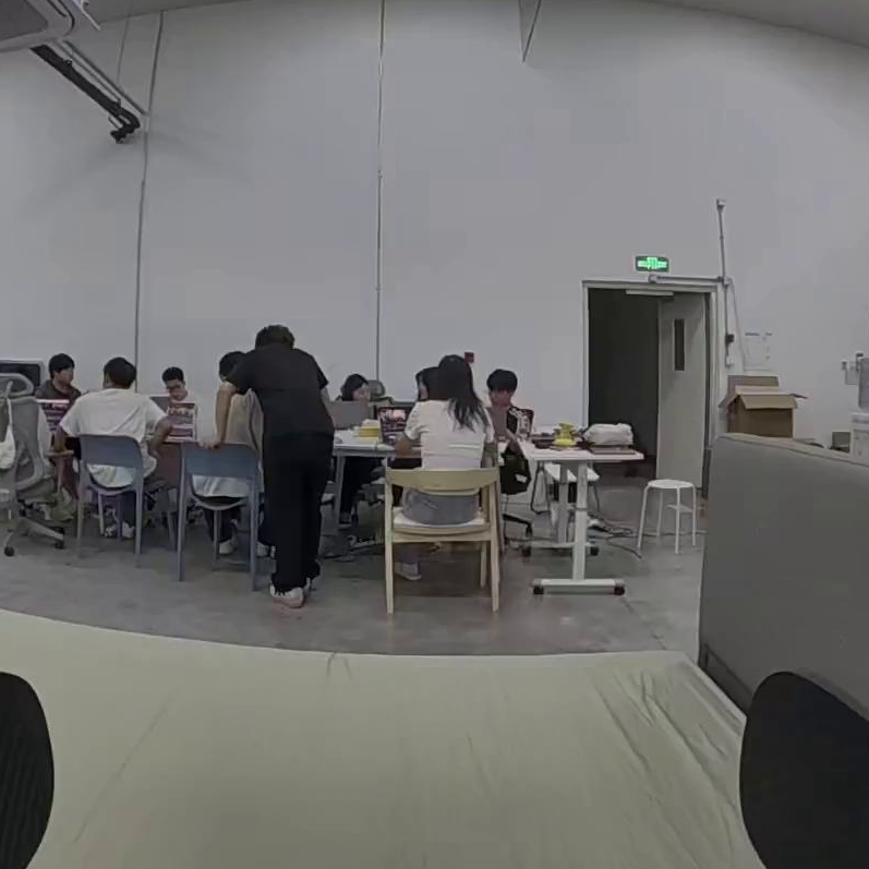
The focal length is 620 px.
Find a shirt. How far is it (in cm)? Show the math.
Position in the image: (281, 373)
Opposite edges: (255, 348), (315, 433)
Span in the image = √((315 − 255)² + (433 − 348)²) = 104 px
Actual span ≈ 53.0 cm
Distance = focal length × actual span ÷ span in the image = 620 × 53.0 ÷ 104 = 316.0 cm
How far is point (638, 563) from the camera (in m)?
3.644
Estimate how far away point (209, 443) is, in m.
3.164
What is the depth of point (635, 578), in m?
3.314
